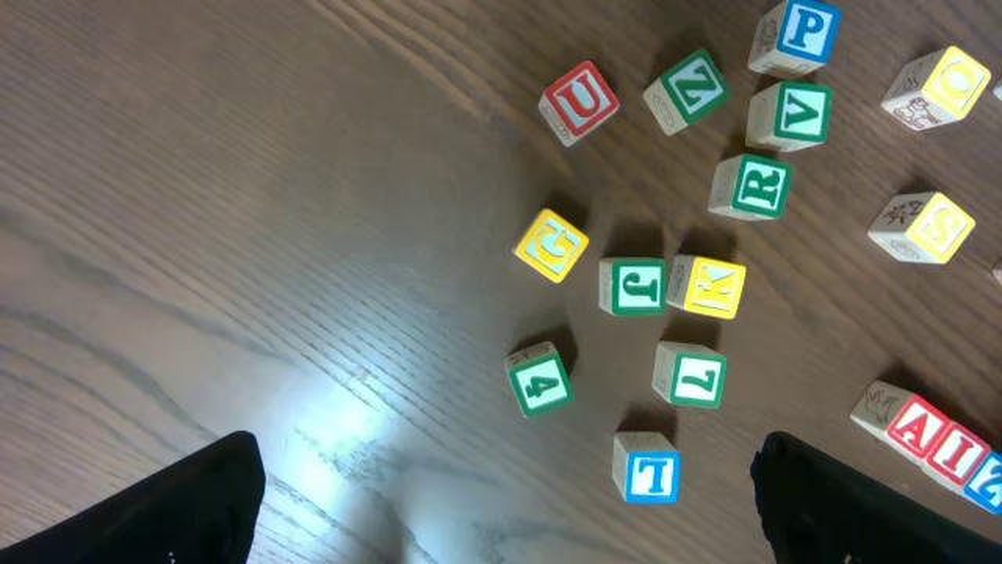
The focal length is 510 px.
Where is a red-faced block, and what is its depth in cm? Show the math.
Position in the image: (580, 102)
Endpoints: (560, 80), (595, 127)
Size in pixels = sqrt((595 - 560)^2 + (127 - 80)^2) = 59 px
Real size: about 3.0 cm
Distance = focal length * real size / size in pixels = 510 * 3.0 / 59 = 25.9 cm
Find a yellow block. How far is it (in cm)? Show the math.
Position in the image: (551, 245)
Endpoints: (527, 228), (574, 262)
Size in pixels = sqrt((574 - 527)^2 + (262 - 228)^2) = 58 px
Real size: about 3.1 cm
Distance = focal length * real size / size in pixels = 510 * 3.1 / 58 = 27.3 cm
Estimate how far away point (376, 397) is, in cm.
30.3
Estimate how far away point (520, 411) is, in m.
0.308
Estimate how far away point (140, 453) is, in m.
0.300
